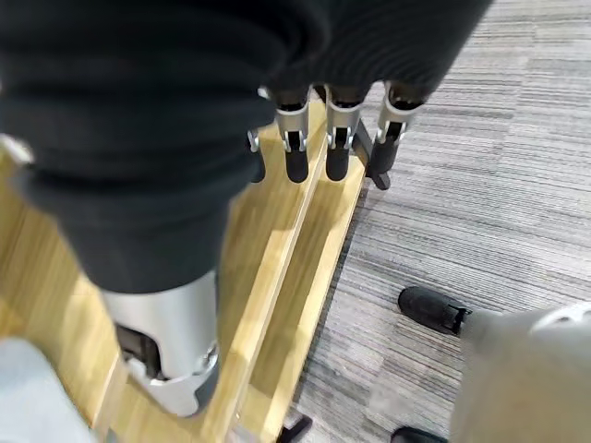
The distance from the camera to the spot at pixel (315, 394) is 0.57 metres.
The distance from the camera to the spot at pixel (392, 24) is 0.05 metres.
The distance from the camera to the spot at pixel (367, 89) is 0.10 metres.
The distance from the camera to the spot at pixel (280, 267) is 0.33 metres.
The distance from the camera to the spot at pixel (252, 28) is 0.04 metres.
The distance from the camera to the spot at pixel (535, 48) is 0.51 metres.
